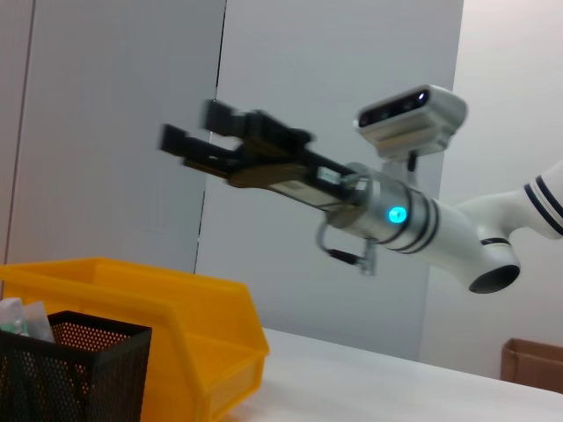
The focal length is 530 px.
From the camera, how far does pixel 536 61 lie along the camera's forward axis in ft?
8.203

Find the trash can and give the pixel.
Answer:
[175,302]

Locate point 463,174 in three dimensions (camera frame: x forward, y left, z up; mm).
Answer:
(2597, -902, 187)

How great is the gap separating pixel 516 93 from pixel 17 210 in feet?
8.080

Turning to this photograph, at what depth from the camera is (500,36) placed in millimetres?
2545

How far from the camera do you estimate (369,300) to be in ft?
3.003

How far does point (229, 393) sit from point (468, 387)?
1.232 ft

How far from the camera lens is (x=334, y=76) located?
925 millimetres

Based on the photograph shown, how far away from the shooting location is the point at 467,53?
2.586m

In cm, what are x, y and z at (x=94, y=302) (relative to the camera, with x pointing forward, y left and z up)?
(43.8, 14.7, -7.3)

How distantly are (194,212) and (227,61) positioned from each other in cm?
27.2

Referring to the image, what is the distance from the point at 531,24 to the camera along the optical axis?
8.237 ft

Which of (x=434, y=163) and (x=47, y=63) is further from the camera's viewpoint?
(x=434, y=163)

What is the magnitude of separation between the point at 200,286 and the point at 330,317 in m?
0.425

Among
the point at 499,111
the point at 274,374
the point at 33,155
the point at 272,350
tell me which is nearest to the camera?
the point at 33,155

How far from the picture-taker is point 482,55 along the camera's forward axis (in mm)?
2565

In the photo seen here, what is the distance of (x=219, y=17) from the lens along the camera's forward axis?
3.069 feet

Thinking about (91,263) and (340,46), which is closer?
(91,263)
